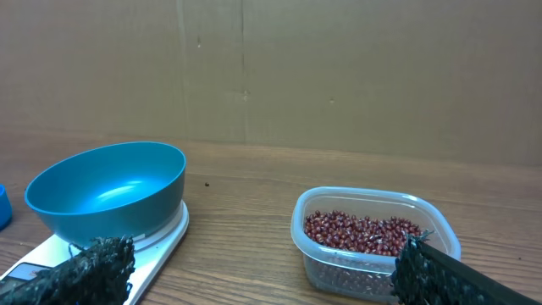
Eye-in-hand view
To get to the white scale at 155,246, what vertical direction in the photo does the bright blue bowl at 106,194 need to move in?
Down.

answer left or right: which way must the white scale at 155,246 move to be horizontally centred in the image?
Right.

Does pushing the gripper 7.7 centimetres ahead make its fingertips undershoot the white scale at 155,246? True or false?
True.

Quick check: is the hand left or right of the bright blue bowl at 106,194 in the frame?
Right.

